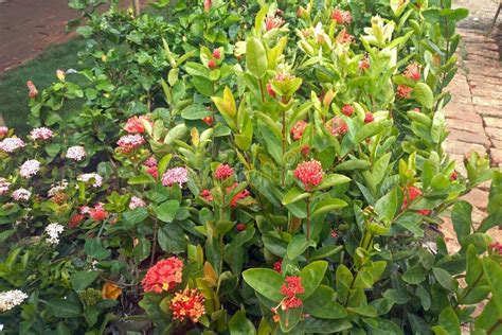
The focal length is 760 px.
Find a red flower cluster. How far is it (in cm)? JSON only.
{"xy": [163, 276], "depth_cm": 142.0}
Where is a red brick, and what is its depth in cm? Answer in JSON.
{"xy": [463, 147], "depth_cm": 318.7}
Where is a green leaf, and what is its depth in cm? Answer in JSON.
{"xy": [324, 304], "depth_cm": 141.1}
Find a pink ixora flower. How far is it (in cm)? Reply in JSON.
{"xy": [309, 173], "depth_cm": 136.7}
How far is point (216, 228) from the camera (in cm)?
151.2
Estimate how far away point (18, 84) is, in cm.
388.7
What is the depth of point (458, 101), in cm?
377.5
